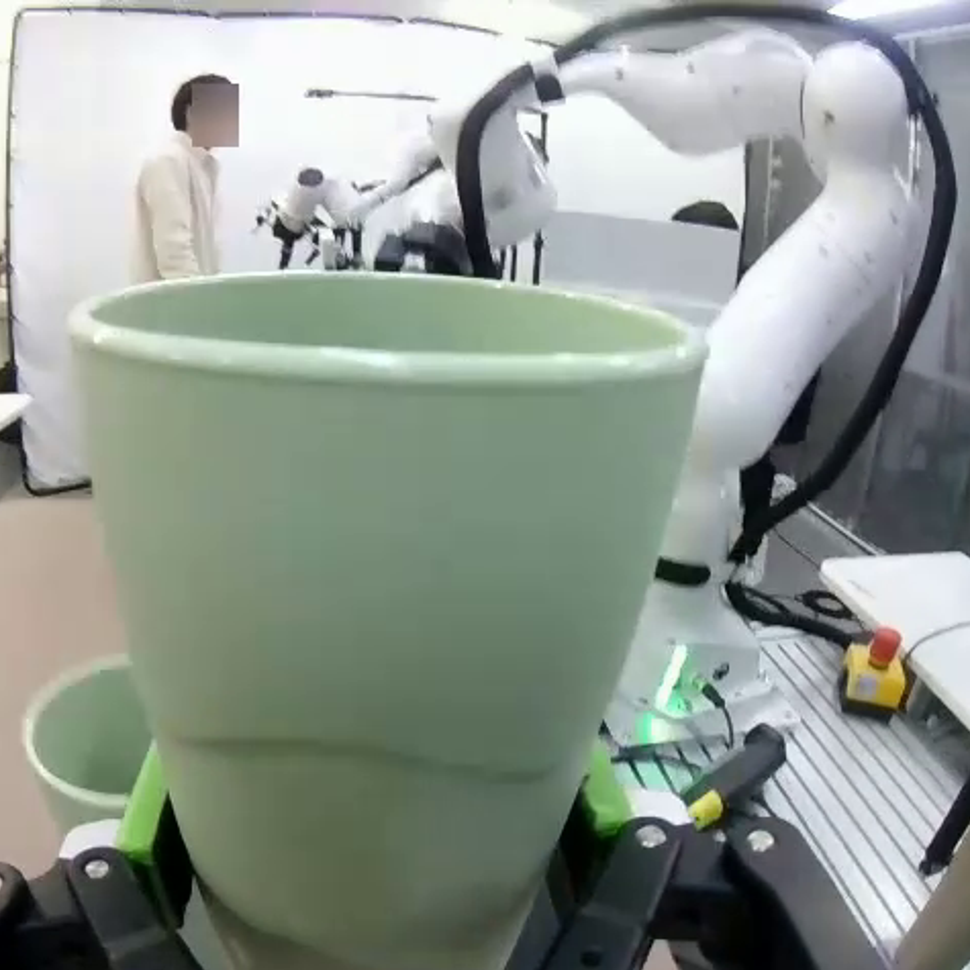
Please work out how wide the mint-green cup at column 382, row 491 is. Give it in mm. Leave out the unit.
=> 58
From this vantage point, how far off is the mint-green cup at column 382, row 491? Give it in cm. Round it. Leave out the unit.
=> 6
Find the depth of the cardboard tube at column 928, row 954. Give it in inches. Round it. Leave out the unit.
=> 15
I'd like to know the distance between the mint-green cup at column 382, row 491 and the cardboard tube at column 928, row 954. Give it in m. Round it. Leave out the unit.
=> 0.64
